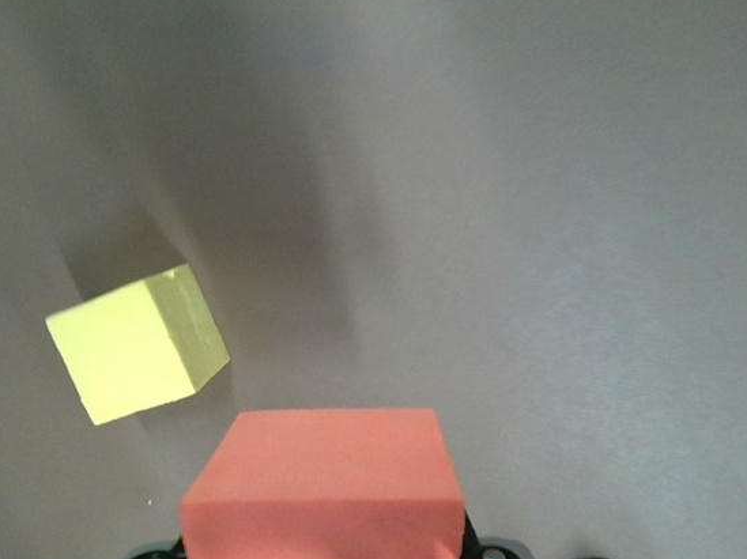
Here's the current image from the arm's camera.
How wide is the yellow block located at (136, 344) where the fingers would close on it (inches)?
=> 3.1 inches
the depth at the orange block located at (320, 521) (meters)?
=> 0.106 meters
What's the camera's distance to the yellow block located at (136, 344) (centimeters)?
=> 26.0 centimeters
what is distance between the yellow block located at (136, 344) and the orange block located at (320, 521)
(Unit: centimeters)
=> 18.9 centimeters
